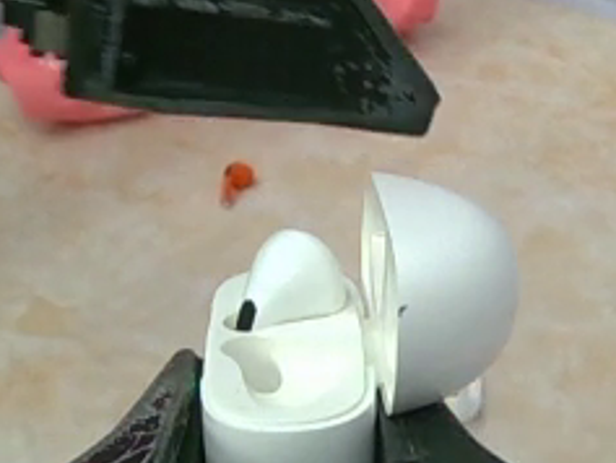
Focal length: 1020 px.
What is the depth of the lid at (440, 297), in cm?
12.1
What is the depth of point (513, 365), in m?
0.45
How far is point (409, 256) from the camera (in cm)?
11.3
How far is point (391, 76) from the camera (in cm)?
23.8
